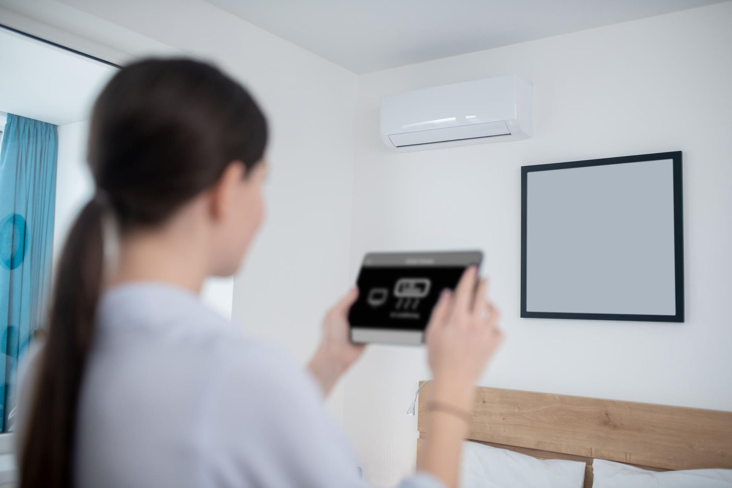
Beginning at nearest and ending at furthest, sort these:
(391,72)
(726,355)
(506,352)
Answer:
(726,355), (506,352), (391,72)

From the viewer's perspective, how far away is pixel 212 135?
624 mm

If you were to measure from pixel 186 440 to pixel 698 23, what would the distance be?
2.77m

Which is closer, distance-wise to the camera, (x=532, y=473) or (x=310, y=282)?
(x=532, y=473)

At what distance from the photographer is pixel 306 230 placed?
3223 millimetres

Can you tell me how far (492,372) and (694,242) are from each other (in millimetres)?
1028

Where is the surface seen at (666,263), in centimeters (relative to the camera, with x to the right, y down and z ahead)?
(120, 8, 256)

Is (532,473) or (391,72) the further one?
(391,72)

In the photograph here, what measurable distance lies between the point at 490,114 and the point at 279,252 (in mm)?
1167

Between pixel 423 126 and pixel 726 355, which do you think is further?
pixel 423 126

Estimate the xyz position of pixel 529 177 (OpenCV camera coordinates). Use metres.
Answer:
(0.75, -0.31, 2.92)

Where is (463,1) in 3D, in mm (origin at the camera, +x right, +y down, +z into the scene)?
(405, -1002, 2643)

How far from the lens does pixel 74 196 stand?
8.46 feet

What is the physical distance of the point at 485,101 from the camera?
285cm

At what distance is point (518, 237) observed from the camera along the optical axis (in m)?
2.96

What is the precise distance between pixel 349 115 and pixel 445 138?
2.23 ft

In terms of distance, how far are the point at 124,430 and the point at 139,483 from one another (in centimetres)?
5

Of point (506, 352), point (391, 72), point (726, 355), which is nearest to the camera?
point (726, 355)

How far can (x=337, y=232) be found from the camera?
344 cm

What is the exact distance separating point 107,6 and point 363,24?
111 cm

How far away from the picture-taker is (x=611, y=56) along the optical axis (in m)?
2.80

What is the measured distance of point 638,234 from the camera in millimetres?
2635

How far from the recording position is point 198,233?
653 millimetres
